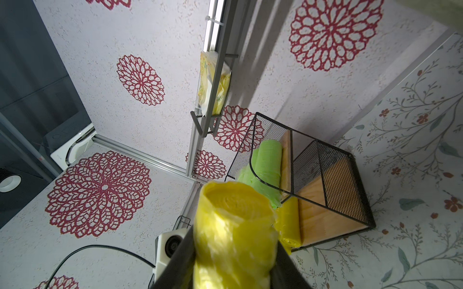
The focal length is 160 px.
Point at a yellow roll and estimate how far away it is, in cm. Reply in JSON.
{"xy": [233, 233], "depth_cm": 6.5}
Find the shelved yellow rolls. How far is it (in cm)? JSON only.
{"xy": [288, 225], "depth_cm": 45.5}
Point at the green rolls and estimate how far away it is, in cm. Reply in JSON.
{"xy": [268, 162], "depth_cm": 33.5}
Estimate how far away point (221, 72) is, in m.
0.337
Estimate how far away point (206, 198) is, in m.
0.076
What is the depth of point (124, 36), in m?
0.470
